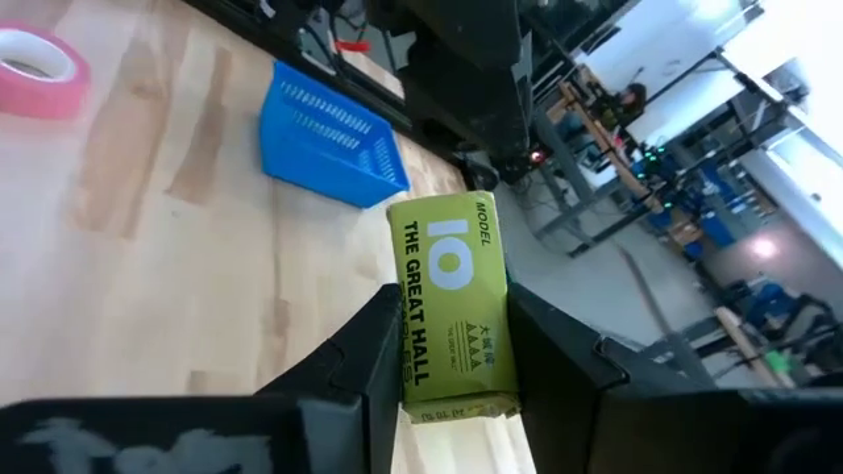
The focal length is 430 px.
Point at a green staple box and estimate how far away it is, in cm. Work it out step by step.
Position in the image: (457, 364)
Opposite edges: (440, 196), (462, 418)
Size in pixels = √((462 − 440)² + (418 − 196)²) = 223 px
Real size ≈ 5.2 cm
Depth = focal length × real size / size in pixels = 430 × 5.2 / 223 = 10.0 cm
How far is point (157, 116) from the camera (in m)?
0.35
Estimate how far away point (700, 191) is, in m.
4.45
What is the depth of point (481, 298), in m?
0.10
